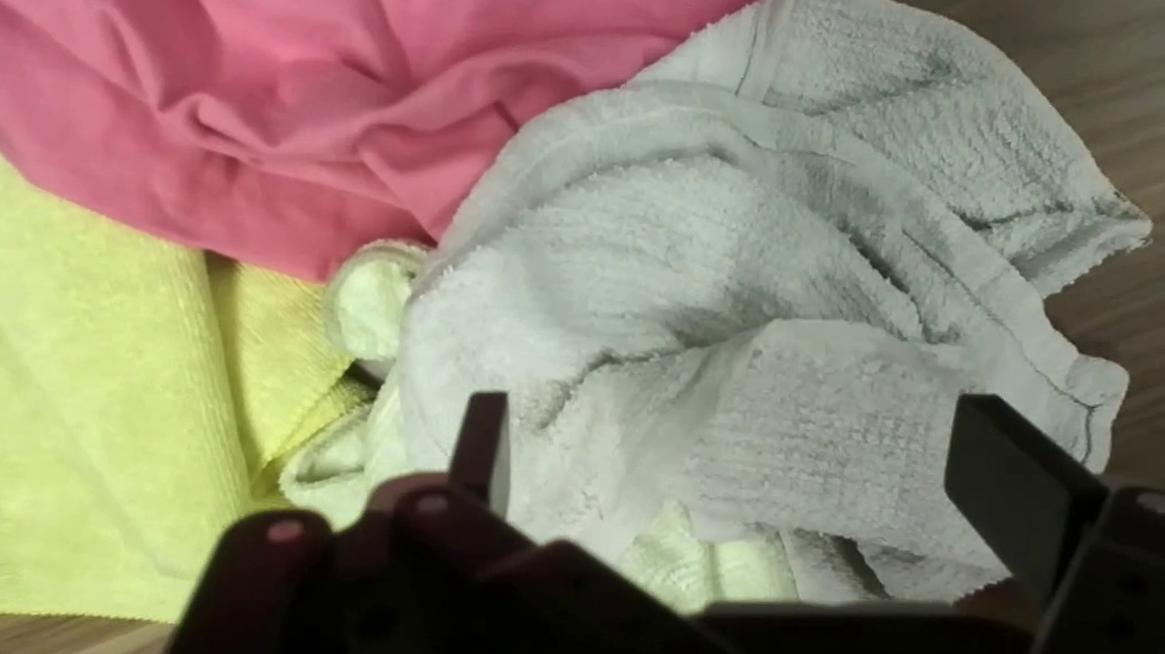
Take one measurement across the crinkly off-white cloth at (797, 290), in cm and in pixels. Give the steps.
Real size ≈ 21.4 cm
Endpoints: (467, 200), (1126, 381)
Apparent size = √((1126 - 467)² + (381 - 200)²) = 683 px
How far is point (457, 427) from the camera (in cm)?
23.6
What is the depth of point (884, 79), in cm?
26.0
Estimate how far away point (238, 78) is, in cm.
23.2
